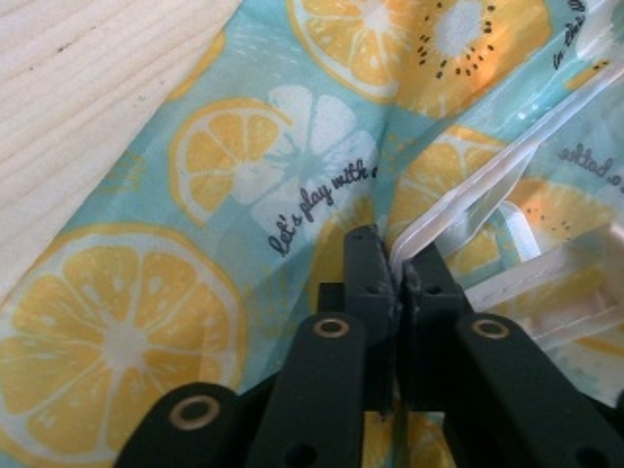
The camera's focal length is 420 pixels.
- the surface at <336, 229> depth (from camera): 10 centimeters.
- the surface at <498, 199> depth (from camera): 10 centimeters.
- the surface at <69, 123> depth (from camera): 12 centimeters.
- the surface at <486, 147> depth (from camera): 10 centimeters.
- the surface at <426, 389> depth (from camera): 8 centimeters.
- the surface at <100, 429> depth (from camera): 9 centimeters.
